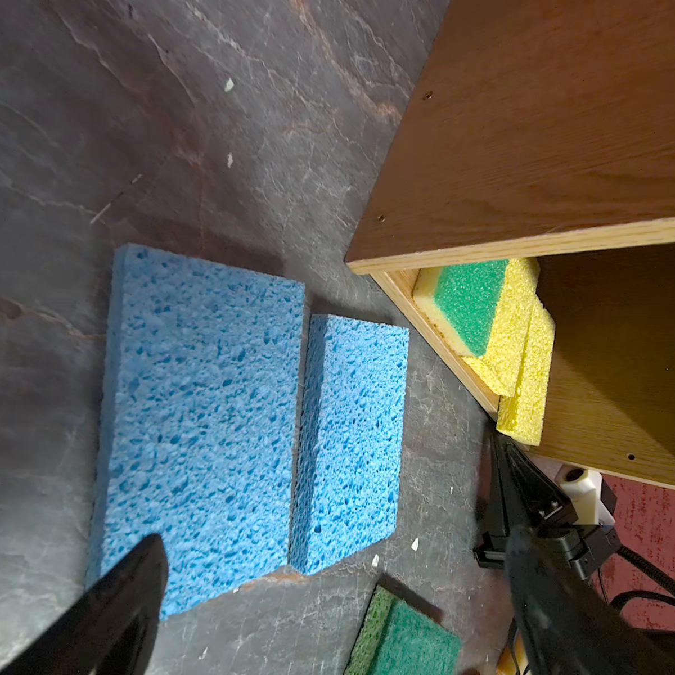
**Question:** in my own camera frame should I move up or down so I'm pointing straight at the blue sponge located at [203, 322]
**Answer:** Up

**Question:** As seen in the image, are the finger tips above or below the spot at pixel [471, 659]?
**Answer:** Above

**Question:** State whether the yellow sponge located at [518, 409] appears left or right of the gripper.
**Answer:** Right

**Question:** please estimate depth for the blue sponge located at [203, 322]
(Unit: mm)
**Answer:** ~140 mm

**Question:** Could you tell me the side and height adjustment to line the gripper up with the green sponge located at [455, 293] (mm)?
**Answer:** 75 mm to the right, then 5 mm up

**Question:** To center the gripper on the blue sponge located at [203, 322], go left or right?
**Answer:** Left

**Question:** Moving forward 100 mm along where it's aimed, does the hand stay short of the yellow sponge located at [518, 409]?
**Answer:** Yes

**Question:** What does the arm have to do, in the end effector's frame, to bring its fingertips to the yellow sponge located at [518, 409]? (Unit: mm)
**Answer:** 163 mm to the right, then 115 mm down, then 207 mm forward

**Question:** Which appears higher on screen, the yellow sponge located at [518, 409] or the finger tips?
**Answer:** The yellow sponge located at [518, 409]

